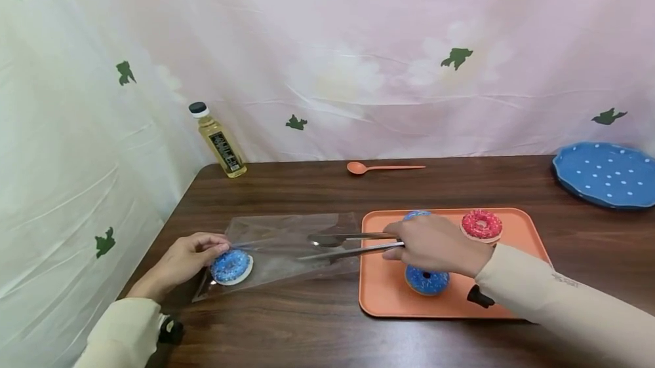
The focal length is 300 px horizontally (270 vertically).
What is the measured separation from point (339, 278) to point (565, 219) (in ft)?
1.414

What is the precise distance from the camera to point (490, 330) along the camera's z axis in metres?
0.411

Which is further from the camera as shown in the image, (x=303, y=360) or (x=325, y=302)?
(x=325, y=302)

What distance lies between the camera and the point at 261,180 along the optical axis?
72.5cm

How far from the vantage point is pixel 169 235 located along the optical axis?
651 millimetres

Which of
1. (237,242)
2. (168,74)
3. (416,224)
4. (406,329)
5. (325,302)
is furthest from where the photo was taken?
(168,74)

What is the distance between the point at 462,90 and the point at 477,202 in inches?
9.52

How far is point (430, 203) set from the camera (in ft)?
1.946

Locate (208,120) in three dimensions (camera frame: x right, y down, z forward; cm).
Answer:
(-24.2, -14.4, 64.4)

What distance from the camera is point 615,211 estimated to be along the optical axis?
1.684ft

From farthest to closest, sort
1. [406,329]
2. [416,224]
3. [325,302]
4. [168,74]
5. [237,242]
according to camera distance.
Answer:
[168,74] → [237,242] → [325,302] → [406,329] → [416,224]

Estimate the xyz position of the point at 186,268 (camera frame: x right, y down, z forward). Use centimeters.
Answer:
(-21.5, 14.4, 48.1)

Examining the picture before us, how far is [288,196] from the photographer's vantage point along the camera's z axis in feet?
2.185

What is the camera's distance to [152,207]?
2.111 ft

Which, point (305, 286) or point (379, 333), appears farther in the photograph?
point (305, 286)

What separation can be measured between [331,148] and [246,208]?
243 mm

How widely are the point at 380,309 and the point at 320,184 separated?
0.330m

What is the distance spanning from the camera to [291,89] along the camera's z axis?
60.1 cm

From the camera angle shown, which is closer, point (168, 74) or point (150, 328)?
point (150, 328)

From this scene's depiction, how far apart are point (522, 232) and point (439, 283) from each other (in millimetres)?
186

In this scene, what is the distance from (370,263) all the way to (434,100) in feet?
1.202

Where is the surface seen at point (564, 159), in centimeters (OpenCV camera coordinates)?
(50.1, -5.9, 60.2)

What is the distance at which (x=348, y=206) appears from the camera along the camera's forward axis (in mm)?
617
